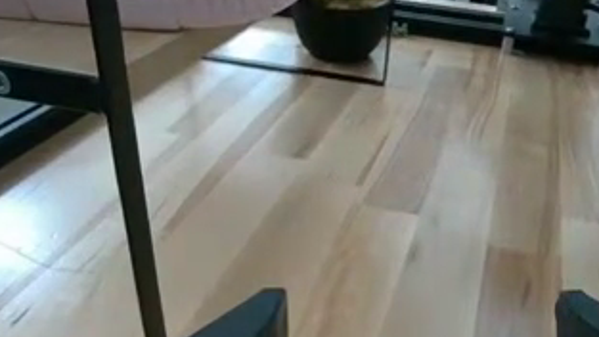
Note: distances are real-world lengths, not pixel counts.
Q: Find the distance between point (x=106, y=2) and point (x=66, y=25). No need to be exact. Tell me briefly.
A: 4 cm
Q: Determine the additional camera distance of point (x=452, y=31) over point (x=106, y=2). No need to be exact. Tell me briefly.
A: Point (x=452, y=31) is 54 cm farther back.
Q: How much extra distance from the camera does point (x=157, y=121) have compared with point (x=423, y=322)? No need to be exact. Tell me briefly.
A: Roughly 20 cm farther from the camera.
Q: i need the depth for point (x=66, y=25)
No need to be exact. Tell me briefly.
A: Estimated at 21 cm.
Q: Answer this for the image: point (x=56, y=169) closer to the camera than point (x=483, y=41)? Reply YES or NO.
A: YES
